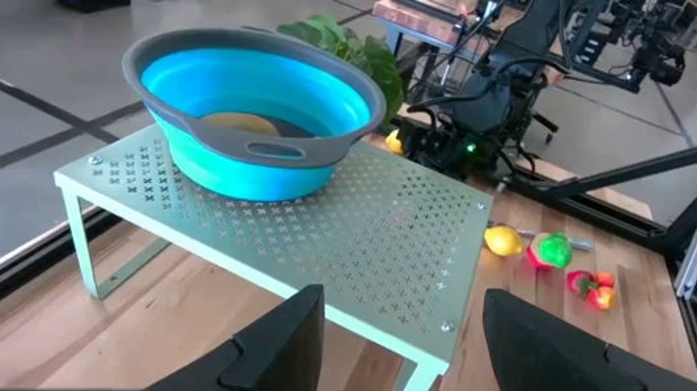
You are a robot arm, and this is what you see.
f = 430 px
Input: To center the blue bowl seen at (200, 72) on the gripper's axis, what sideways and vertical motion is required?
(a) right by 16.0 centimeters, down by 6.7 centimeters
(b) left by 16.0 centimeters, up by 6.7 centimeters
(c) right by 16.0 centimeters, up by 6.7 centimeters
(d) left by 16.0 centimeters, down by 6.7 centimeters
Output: b
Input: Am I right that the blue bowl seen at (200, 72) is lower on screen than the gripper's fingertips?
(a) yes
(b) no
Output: b
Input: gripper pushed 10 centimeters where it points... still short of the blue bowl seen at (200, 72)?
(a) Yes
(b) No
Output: a
